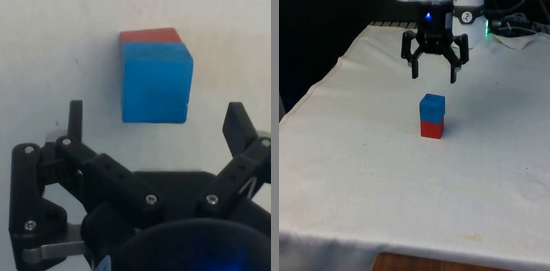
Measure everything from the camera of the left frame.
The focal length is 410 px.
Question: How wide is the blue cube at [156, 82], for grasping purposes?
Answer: 1.9 in

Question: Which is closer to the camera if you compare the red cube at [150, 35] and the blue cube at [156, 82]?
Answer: the blue cube

